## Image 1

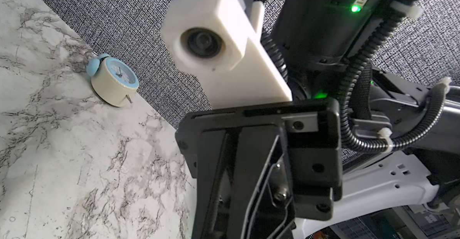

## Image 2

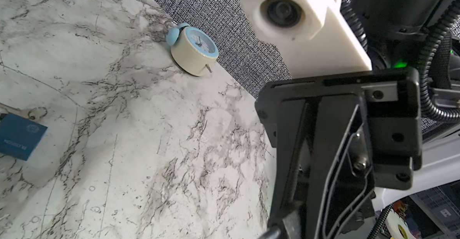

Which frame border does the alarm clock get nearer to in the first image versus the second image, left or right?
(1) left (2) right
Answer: (1)
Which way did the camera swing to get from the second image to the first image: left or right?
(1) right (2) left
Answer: (1)
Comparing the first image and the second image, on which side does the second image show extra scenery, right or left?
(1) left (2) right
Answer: (1)
